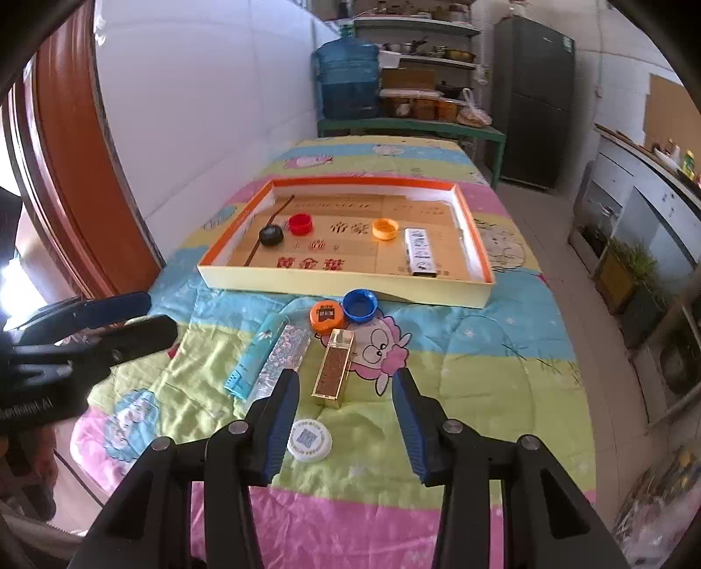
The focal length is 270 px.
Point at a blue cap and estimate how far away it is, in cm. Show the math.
Pixel: (359, 305)
Endpoints: (355, 289), (366, 324)
Size in pixels = √((366 − 355)² + (324 − 289)²) = 37 px
Physical size ≈ 3.4 cm
Depth = focal length × physical size / size in pixels = 270 × 3.4 / 37 = 24.8 cm
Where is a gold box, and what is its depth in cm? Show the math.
Pixel: (334, 369)
Endpoints: (322, 361), (348, 369)
Size in pixels = √((348 − 322)² + (369 − 361)²) = 27 px
Physical size ≈ 2.0 cm
Depth = focal length × physical size / size in pixels = 270 × 2.0 / 27 = 20.0 cm
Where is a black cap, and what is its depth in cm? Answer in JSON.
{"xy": [270, 235], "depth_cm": 31.1}
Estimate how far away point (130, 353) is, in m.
0.097
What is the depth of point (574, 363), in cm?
18.5
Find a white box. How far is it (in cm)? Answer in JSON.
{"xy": [420, 251], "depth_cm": 27.6}
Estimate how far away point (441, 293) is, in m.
0.232
